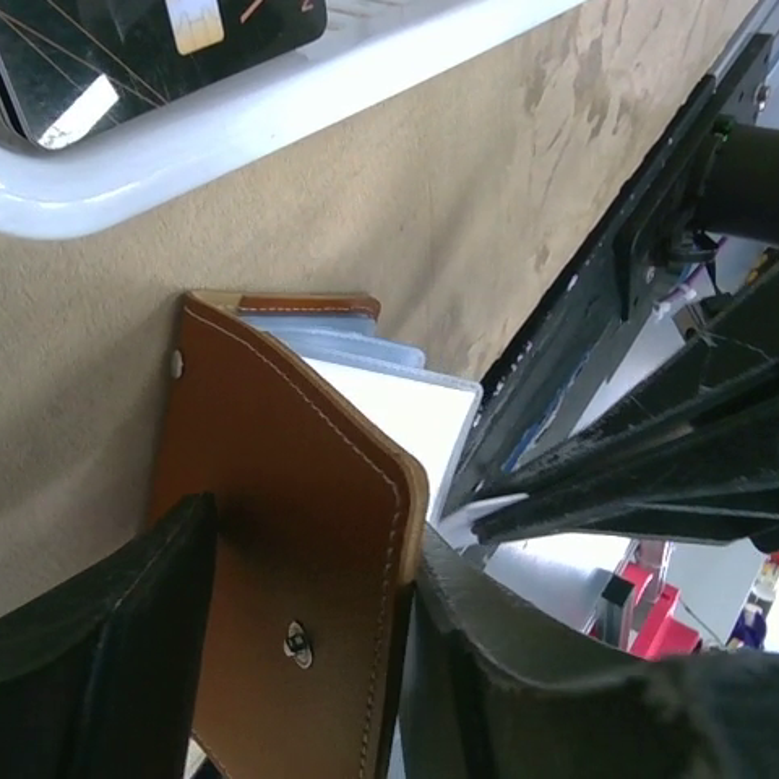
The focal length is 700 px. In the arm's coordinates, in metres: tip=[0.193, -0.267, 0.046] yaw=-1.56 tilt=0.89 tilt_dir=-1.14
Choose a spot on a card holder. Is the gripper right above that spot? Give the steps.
Card holder: at (315, 486)
Spot straight below the gripper: (174, 438)
Offset right in the image ≈ -0.012 m (measured parallel to the ground, though from here the point appears right of the landing spot)
Offset up in the image ≈ 0.021 m (measured parallel to the ground, though from here the point appears below the landing spot)
Image right, in the arm's axes = (cos(yaw), sin(yaw)) = (cos(-1.56), sin(-1.56)) = (0.011, -1.000)
Image up, in the arm's axes = (-sin(yaw), cos(yaw)) = (1.000, 0.011)
Move = offset right × image right + offset up × image up = -0.012 × (0.011, -1.000) + 0.021 × (1.000, 0.011) = (0.021, 0.012) m
New position = tip + move = (0.193, -0.267) + (0.021, 0.012) = (0.214, -0.255) m
Length of the move = √(0.021² + 0.012²) = 0.024 m
Lined up (within 0.02 m)? 0.024 ≥ 0.02, so no
